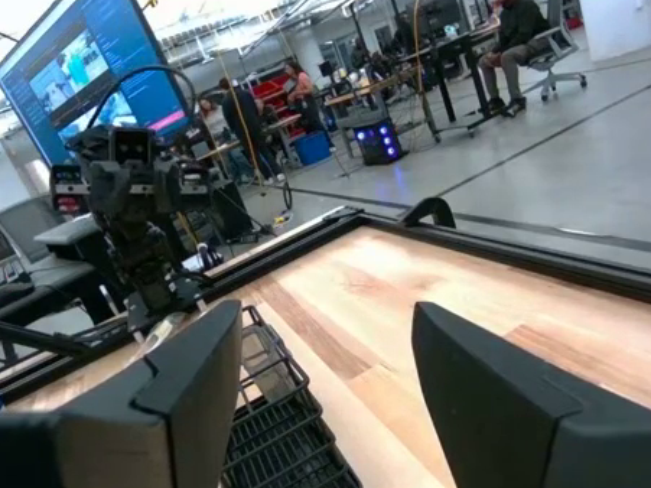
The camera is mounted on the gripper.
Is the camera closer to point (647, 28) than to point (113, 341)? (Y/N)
N
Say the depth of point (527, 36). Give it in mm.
Maybe 4920 millimeters.
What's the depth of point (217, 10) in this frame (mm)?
I'd say 5030 millimeters.
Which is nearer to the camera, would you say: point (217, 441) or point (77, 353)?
Should be point (217, 441).
